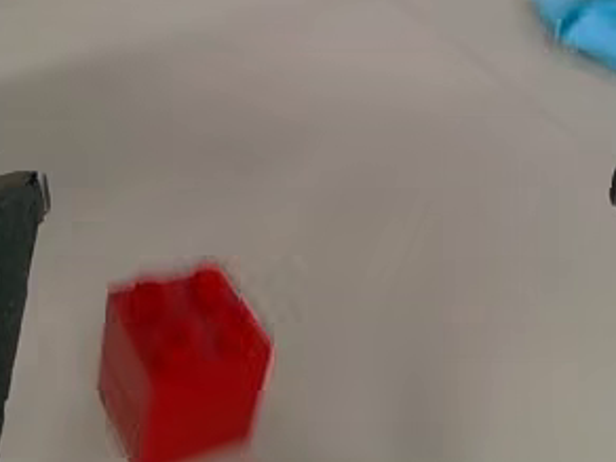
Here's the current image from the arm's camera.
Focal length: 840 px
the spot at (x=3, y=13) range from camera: 15.4 inches
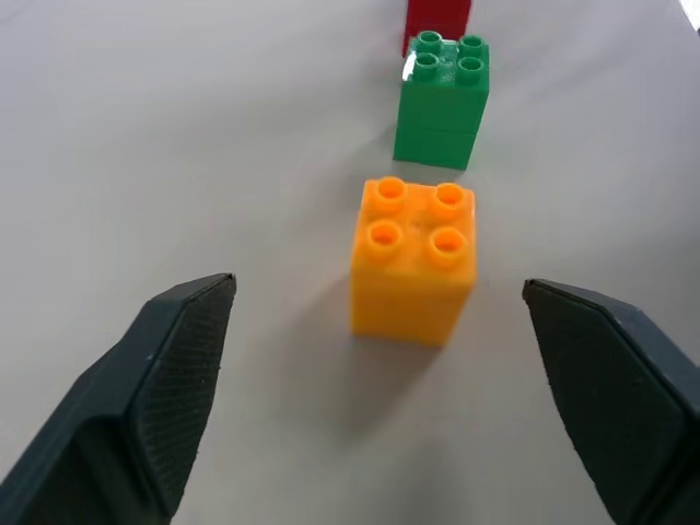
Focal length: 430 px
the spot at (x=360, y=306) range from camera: 4.9 inches
